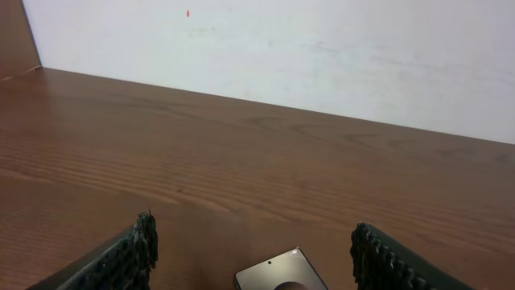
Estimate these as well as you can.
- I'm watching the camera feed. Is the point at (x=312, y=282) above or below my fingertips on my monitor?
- Below.
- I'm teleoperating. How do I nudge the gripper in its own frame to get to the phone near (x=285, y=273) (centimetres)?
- 2.5 centimeters to the right, 14.9 centimeters down, 10.1 centimeters forward.
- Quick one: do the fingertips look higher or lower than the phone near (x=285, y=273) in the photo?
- Higher.
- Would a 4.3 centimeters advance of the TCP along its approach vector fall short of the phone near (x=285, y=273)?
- Yep.
